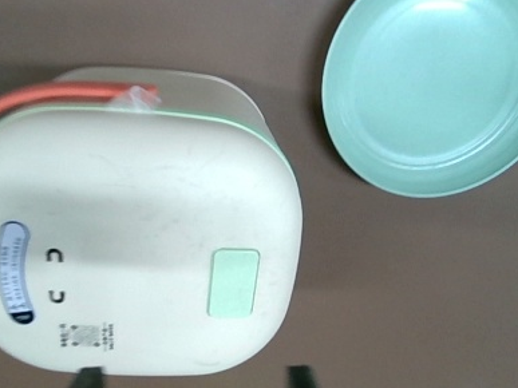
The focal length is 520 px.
Question: From the camera's view, is the claim 'the rice cooker is not left of the button seen at (233, 282)' mistaken?
Answer: yes

Question: To push the rice cooker away from the gripper, which side of it should your hand go on, left or right, as seen from the camera?
Answer: right

Question: Which half of the frame is the worse place to drop a tool that must not touch the plate seen at (451, 67), right or left?
Answer: right

